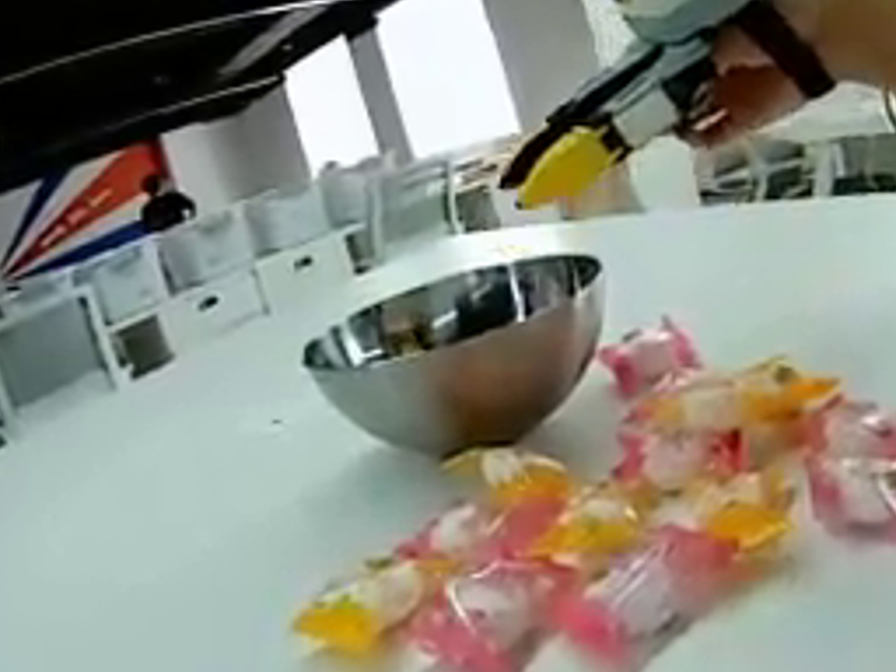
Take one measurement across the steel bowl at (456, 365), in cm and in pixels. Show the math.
True span ≈ 15.9 cm
Edges: (320, 385), (596, 336)
Apparent span = √((596 − 320)² + (385 − 336)²) = 280 px
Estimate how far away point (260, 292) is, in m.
2.565
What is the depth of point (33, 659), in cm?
34.6
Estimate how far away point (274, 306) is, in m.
2.604
